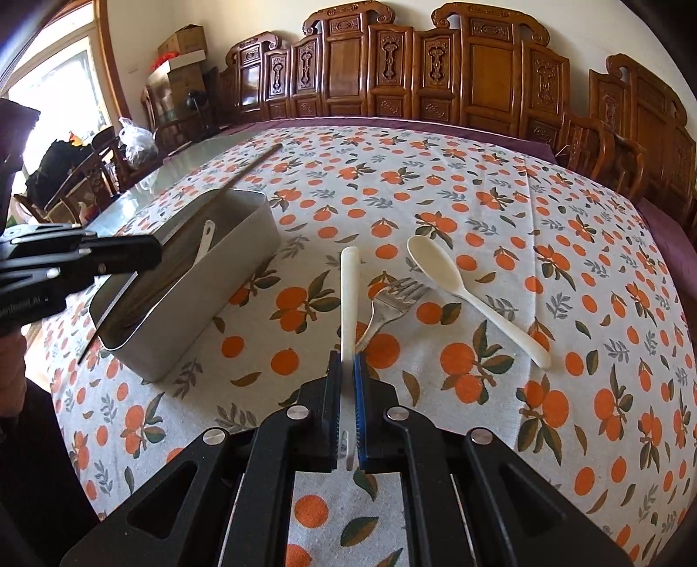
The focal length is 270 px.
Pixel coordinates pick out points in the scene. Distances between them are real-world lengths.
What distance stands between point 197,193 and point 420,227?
1.355 feet

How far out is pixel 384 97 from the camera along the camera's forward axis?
3.301 feet

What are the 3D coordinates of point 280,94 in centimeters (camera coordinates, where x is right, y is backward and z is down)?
(-39.4, -123.7, -118.4)

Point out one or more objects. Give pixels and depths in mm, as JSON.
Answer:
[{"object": "ladle-shaped spoon", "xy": [475, 297], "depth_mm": 204}, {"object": "metal tray", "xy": [192, 279], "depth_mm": 187}, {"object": "fork", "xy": [392, 305], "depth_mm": 194}, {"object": "table", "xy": [566, 262], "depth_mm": 217}]

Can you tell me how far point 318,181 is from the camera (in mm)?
370

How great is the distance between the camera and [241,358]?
191mm

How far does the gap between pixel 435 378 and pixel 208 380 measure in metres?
0.167

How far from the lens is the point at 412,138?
47.7 centimetres

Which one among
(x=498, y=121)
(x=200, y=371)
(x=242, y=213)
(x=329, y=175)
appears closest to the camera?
(x=200, y=371)

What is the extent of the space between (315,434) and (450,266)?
18.5 centimetres

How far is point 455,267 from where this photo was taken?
0.215m

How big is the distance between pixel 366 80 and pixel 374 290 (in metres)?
1.284

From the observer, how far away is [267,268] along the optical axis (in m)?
0.255

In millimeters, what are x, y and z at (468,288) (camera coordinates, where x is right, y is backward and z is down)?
(103, -211, -5)

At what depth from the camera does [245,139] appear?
654mm

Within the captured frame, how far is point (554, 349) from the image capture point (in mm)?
161

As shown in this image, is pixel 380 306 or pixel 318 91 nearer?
pixel 380 306

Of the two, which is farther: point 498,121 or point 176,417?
point 498,121
